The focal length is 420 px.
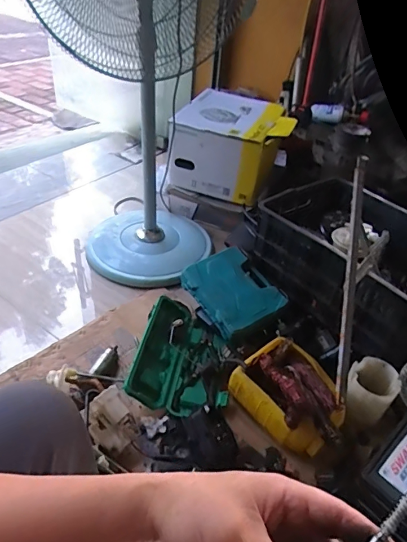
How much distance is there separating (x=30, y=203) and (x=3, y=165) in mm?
524

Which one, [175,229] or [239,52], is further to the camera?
[239,52]

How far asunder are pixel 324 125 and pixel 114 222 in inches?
35.96

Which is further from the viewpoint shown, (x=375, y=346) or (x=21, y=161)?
(x=21, y=161)

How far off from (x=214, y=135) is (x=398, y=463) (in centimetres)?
98.2

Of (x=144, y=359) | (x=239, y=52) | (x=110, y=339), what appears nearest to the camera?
(x=144, y=359)

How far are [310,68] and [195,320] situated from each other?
44.44 inches

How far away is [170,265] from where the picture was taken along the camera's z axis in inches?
51.64

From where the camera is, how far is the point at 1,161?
1908 millimetres

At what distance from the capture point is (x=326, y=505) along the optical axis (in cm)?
26.3

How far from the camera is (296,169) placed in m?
1.654

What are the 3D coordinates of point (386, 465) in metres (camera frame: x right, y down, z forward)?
(0.283, 0.302, 0.656)

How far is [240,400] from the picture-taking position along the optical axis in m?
0.891

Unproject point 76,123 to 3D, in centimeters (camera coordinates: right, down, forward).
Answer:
(-77.6, -90.0, 258.5)

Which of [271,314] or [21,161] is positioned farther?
[21,161]

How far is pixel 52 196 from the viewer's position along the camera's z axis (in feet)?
5.189

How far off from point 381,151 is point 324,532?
173.0 centimetres

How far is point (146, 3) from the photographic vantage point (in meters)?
0.877

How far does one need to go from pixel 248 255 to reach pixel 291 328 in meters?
0.277

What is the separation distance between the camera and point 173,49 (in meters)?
0.976

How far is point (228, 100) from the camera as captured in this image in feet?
5.118

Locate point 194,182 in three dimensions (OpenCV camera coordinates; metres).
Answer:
(-0.031, -0.298, 1.429)

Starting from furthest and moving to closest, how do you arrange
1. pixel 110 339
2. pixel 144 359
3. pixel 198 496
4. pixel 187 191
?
pixel 187 191 → pixel 110 339 → pixel 144 359 → pixel 198 496
